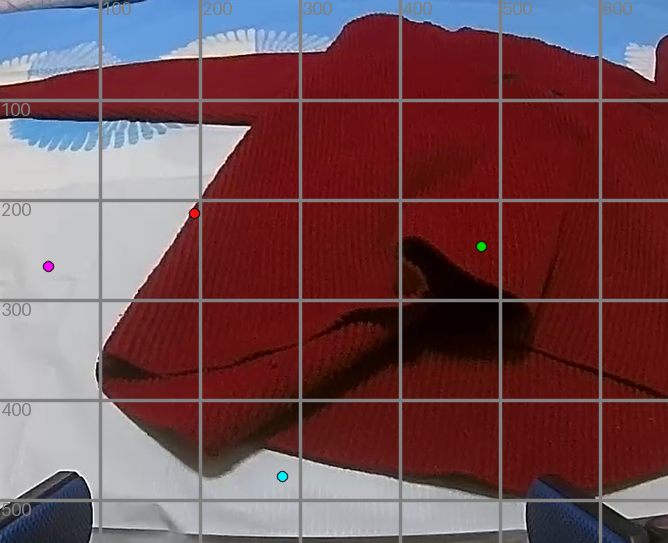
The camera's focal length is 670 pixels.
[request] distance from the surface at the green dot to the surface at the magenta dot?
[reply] 0.327 m
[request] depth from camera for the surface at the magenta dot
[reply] 0.498 m
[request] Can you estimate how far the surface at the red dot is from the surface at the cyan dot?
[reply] 0.248 m
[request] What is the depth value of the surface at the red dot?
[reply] 0.529 m
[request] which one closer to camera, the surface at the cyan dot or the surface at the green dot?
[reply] the surface at the cyan dot
